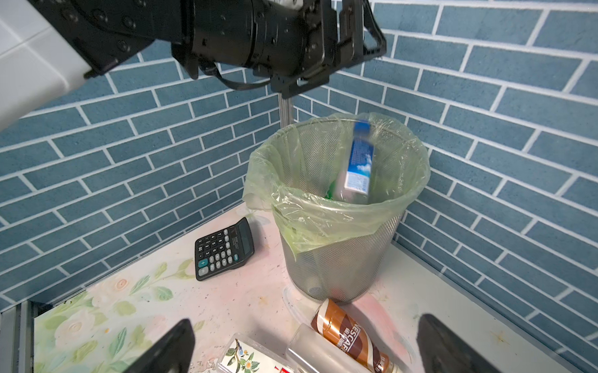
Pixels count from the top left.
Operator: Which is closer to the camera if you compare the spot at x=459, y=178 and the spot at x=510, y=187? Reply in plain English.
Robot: It looks like the spot at x=510, y=187 is nearer.
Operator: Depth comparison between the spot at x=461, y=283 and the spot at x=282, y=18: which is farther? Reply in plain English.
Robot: It would be the spot at x=461, y=283.
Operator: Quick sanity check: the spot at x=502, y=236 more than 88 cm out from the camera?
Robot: No
